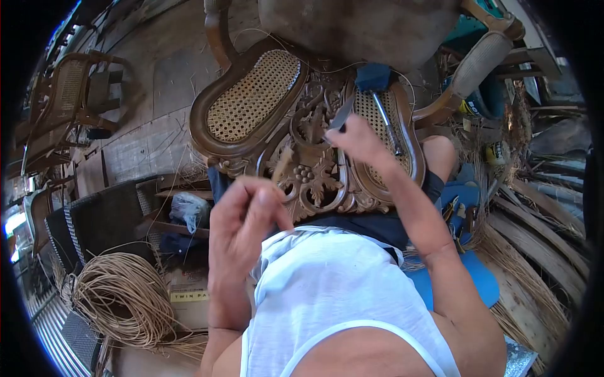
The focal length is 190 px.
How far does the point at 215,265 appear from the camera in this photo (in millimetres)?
189

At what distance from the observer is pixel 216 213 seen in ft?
0.590

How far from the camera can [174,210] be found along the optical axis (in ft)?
2.305

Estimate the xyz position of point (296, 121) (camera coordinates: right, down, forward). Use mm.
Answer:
(-14, -193, 461)

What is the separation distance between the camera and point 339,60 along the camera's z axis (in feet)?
1.715

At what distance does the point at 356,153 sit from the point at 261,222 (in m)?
0.221

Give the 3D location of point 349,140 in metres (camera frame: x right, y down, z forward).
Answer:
(0.086, -0.105, 0.335)

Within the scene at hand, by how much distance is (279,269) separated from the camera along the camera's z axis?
0.349 m

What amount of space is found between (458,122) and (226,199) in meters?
1.269

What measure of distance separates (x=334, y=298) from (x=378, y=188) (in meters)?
0.299

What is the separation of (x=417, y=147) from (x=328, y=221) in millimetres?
305

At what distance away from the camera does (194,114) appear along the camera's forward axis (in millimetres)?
349

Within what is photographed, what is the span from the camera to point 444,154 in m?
0.409

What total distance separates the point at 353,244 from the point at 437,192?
0.301 metres

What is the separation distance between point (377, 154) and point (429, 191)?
0.797 feet

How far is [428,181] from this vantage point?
0.424 meters

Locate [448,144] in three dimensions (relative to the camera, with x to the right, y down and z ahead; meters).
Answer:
(0.416, -0.154, 0.421)

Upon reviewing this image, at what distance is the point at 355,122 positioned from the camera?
325 mm
